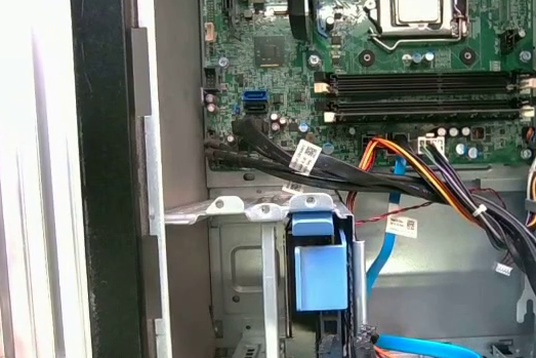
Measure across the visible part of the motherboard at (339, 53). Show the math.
True size ≈ 24.3 cm
Endpoints: (203, 53), (533, 53)
Size in the image = 533 − 203 = 330 px
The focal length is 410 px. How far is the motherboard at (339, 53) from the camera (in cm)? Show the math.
Distance = focal length × true size / size in the image = 410 × 24.3 / 330 = 30.2 cm
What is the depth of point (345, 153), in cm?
30.0
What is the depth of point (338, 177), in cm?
23.9
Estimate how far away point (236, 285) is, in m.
0.32
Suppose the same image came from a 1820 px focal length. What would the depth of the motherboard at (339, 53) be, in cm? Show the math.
Distance = focal length × true size / size in the image = 1820 × 24.3 / 330 = 134.0 cm
